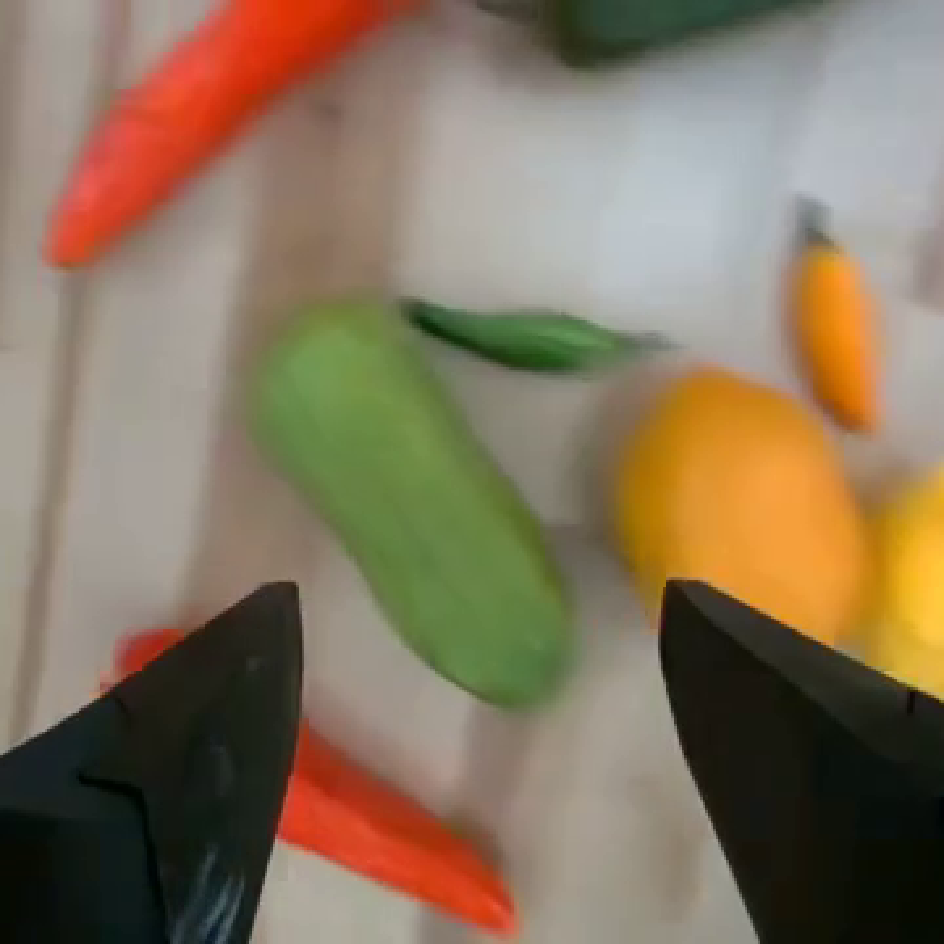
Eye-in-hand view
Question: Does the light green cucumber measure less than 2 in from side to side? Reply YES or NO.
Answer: YES

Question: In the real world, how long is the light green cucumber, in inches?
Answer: 4.4 in

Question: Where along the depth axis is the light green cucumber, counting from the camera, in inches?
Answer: 7.8 in

